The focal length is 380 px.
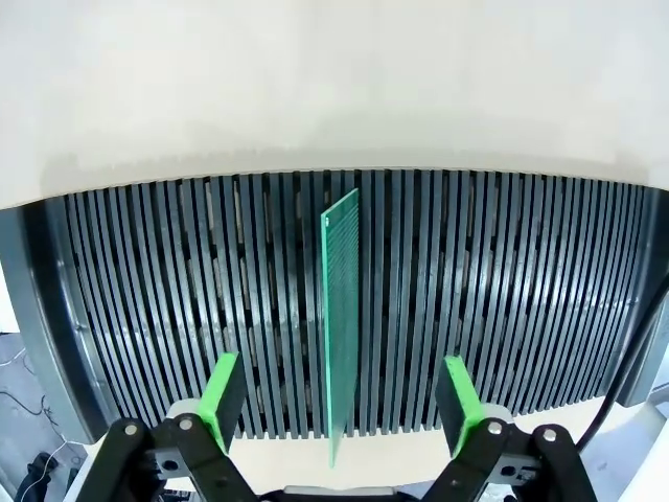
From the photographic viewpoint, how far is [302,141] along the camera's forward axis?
0.21 meters

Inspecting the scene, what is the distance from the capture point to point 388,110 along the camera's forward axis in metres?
0.20

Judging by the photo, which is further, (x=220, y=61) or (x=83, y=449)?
(x=83, y=449)

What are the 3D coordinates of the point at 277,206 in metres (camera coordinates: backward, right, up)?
(-0.194, -0.030, 0.029)

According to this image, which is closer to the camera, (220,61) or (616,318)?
(220,61)

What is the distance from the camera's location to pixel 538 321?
0.22m

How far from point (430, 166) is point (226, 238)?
12.6cm

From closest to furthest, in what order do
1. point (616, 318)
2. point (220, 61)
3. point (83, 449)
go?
point (220, 61) < point (616, 318) < point (83, 449)

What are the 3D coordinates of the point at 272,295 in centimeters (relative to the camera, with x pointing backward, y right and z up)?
(-21.3, -3.6, -1.9)

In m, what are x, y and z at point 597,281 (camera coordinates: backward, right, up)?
(-0.216, 0.184, -0.014)

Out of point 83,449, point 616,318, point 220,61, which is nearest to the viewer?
point 220,61

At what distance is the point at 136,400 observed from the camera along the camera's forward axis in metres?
0.23

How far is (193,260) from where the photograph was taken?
0.20 metres

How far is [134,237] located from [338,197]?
0.12 metres

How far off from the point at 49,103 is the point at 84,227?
0.322 feet

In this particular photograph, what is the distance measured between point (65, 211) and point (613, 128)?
37.4 centimetres

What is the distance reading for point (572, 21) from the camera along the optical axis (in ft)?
0.60

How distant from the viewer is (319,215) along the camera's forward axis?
0.651ft

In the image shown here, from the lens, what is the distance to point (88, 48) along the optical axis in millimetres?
178

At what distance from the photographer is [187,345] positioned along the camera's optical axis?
21.7 centimetres

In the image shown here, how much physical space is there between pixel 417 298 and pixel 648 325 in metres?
0.20

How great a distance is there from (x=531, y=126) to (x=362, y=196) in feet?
0.41

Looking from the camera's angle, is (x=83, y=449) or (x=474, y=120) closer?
(x=474, y=120)
